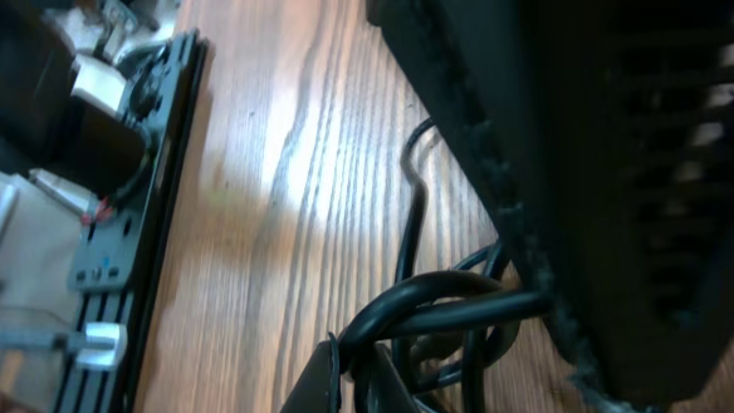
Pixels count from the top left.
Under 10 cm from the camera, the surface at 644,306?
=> yes
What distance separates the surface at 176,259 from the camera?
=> 29.7 cm
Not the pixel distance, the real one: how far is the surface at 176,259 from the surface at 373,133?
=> 17.2 cm
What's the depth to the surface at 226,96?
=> 34.8 cm
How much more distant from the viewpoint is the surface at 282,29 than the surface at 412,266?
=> 12.8 cm
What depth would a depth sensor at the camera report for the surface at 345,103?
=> 29.3 cm
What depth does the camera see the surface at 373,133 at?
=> 27.3 cm
